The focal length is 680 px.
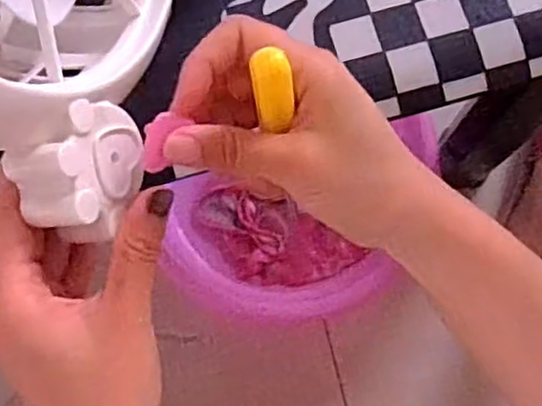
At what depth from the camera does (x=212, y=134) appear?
0.30 metres

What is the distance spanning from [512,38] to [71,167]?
270mm

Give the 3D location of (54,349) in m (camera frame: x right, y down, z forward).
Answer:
(-0.087, 0.059, 0.278)

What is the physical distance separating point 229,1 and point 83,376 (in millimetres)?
238

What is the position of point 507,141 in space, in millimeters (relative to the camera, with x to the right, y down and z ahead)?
(261, -68, 742)

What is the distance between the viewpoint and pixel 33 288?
28.6cm

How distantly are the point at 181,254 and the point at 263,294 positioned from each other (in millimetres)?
105

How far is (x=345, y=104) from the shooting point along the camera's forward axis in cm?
29.2

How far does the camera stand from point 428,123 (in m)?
0.74

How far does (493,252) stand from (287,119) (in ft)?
0.35

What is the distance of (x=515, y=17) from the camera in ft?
1.32

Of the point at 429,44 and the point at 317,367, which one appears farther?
the point at 317,367

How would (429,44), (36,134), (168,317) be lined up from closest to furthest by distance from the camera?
1. (36,134)
2. (429,44)
3. (168,317)

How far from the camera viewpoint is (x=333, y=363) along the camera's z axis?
79.4 cm

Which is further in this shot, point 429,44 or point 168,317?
point 168,317

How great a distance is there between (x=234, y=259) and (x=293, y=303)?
86 millimetres

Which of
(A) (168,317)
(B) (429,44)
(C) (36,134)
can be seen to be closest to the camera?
(C) (36,134)

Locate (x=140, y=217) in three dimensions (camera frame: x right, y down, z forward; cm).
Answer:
(-5.6, 0.6, 29.7)

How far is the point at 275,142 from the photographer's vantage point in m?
0.29

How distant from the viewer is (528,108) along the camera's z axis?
720 mm

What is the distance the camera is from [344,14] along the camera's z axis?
0.41 metres

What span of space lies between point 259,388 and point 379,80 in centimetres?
49.0
